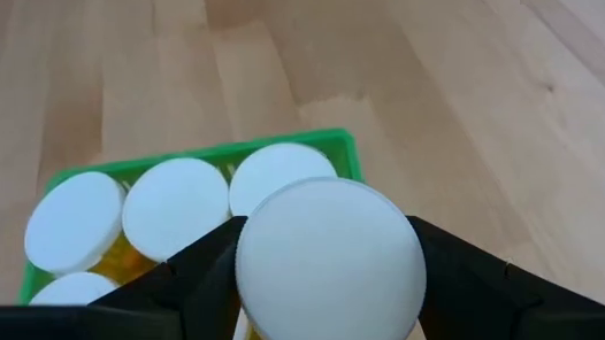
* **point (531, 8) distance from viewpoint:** 0.276 m
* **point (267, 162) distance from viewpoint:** 0.158 m
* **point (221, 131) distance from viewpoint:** 0.257 m
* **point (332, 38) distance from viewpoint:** 0.287 m
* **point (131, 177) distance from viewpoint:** 0.186 m
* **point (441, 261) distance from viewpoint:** 0.083 m
